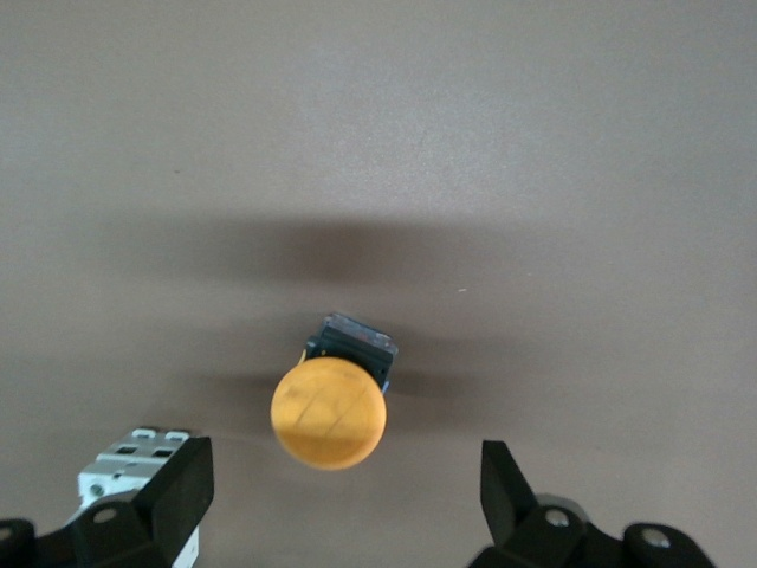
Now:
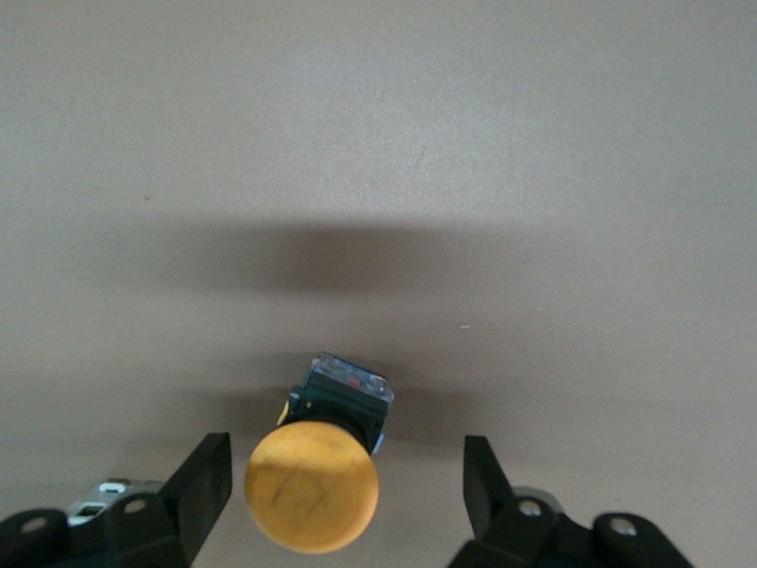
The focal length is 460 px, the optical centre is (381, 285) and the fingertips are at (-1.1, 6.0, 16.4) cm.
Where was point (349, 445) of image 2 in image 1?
[362, 377]
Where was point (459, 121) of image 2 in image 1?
[458, 104]
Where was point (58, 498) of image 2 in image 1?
[98, 441]
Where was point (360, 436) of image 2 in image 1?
[370, 373]
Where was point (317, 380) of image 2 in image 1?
[330, 333]
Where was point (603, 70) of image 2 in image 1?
[588, 58]
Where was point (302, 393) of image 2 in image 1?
[317, 342]
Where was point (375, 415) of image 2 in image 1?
[382, 364]
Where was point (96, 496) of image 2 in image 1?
[130, 440]
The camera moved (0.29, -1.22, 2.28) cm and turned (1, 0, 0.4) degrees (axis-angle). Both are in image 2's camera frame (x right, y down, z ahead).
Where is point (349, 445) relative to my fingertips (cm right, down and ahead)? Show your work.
Match in image 1: (362, 377)
Lens distortion: small
Corrected for the turn = (362, 377) rotated by (-1, 0, -0.4) degrees = (363, 386)
Parallax in y = 386 − 445 = -59 px
Pixels from centre = 386 − 285 = 101 px
Depth = (focal length × move down − pixels from centre × move ahead) / parallax = (460 × (-1.22) − 101 × 2.28) / (-59) = (-561.2 − 230.28) / (-59) = -791.48 / (-59) = 13.4 cm
Right of the camera = (x − centre x) × depth / focal length = (349 − 381) × 13.4 / 460 = -0.9 cm
Down from the camera = (y − centre y) × depth / focal length = (445 − 285) × 13.4 / 460 = 4.7 cm
Offset = (right, down, depth) − fingertips = (-0.9, 4.7, 13.4) − (-1.1, 6.0, 16.4) = (0.2, -1.3, -3.0) cm
If I closed now, would that point be between the fingertips? maybe
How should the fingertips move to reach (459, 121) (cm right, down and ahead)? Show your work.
Match in image 1: (458, 104)
Lens distortion: small
Corrected for the turn = (458, 104) rotated by (-1, 0, -0.4) degrees = (456, 113)
Parallax in y = 113 − 121 = -8 px, too small to triangulate
Depth ≈ 19.0 cm
Right of the camera = (x − centre x) × depth / focal length = (459 − 381) × 19.0 / 460 = 3.2 cm
Down from the camera = (y − centre y) × depth / focal length = (121 − 285) × 19.0 / 460 = -6.8 cm
Offset = (right, down, depth) − fingertips = (3.2, -6.8, 19.0) − (-1.1, 6.0, 16.4) = (4.3, -12.8, 2.6) cm
If I closed now, would that point be between the fingertips? no
